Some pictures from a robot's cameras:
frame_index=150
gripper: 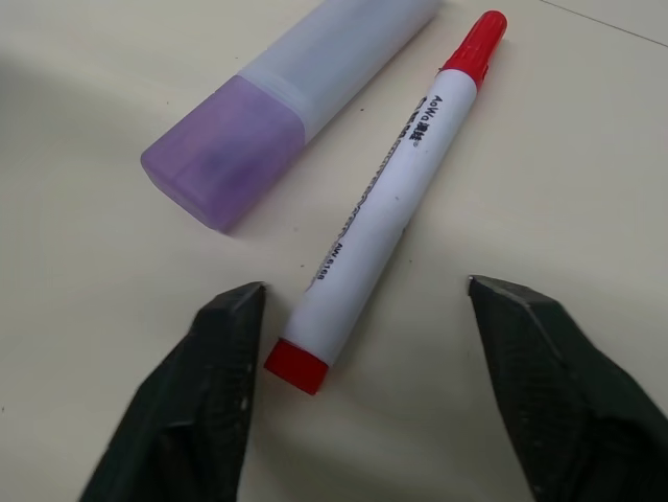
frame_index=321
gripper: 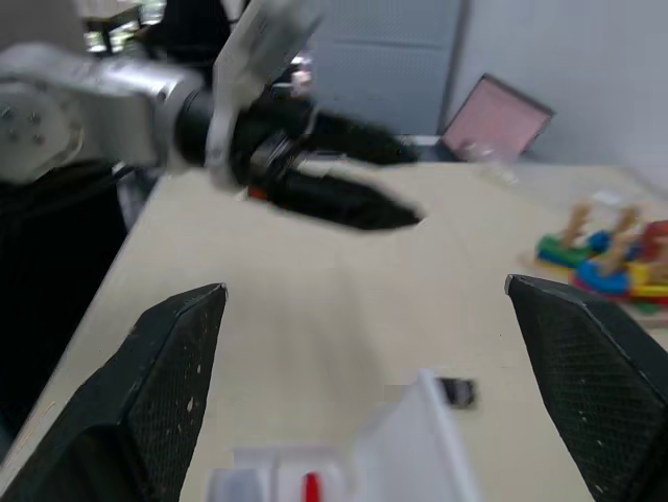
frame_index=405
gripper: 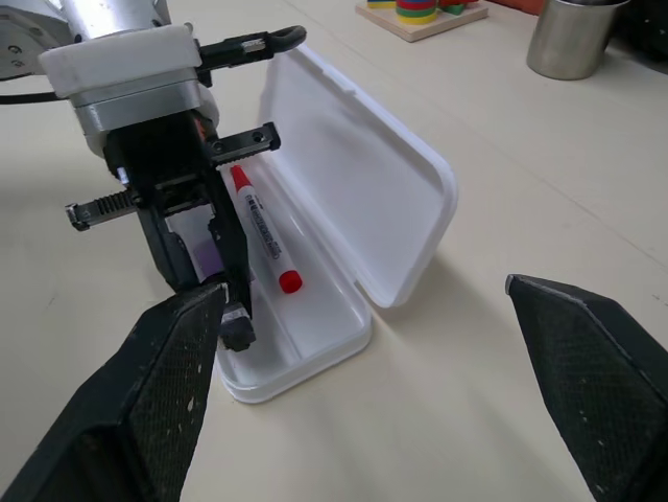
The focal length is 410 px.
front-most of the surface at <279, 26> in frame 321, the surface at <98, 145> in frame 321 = surface at <279, 26> in frame 321
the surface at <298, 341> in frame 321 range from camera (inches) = 14
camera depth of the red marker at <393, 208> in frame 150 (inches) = 4
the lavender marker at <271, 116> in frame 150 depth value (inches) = 4
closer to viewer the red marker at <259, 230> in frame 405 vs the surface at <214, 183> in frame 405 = surface at <214, 183> in frame 405
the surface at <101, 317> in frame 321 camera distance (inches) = 15
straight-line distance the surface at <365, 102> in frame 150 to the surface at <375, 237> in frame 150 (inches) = 2
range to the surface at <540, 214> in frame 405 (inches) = 12
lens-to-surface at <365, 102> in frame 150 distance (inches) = 5
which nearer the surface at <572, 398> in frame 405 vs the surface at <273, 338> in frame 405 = surface at <572, 398> in frame 405
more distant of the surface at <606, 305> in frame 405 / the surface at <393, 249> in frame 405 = surface at <393, 249> in frame 405
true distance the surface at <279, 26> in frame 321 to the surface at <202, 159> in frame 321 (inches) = 4
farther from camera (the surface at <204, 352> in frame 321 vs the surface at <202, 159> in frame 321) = surface at <202, 159> in frame 321
